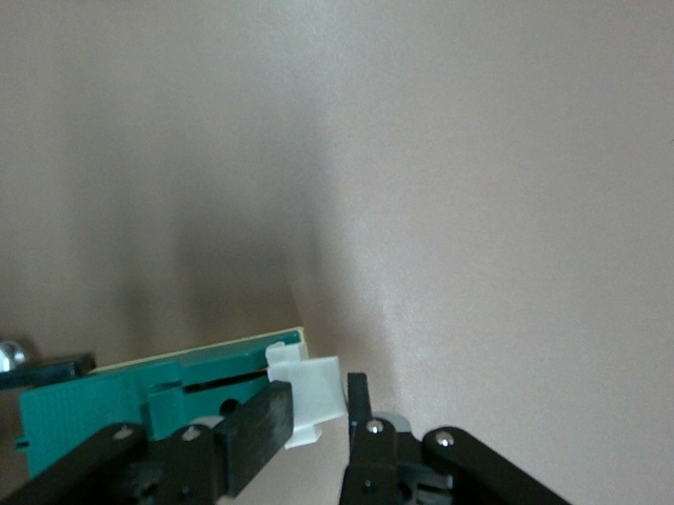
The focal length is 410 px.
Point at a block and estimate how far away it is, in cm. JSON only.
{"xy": [126, 405], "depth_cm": 16.7}
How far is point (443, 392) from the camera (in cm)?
20.8
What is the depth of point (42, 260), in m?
0.20
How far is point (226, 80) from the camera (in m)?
0.21
